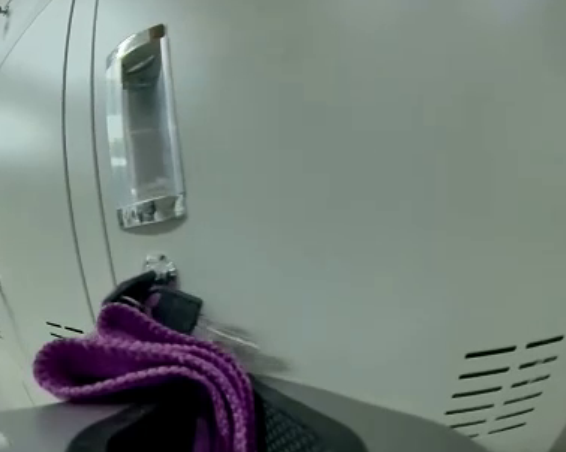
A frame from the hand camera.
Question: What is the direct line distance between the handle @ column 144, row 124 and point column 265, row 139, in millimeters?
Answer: 61 millimeters

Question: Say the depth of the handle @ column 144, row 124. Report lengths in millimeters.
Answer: 94 millimeters

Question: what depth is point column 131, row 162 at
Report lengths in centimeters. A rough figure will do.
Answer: 10 centimeters

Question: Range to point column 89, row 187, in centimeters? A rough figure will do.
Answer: 10 centimeters

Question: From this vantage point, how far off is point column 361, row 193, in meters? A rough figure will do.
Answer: 0.08 meters

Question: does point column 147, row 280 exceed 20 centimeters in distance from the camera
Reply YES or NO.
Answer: NO

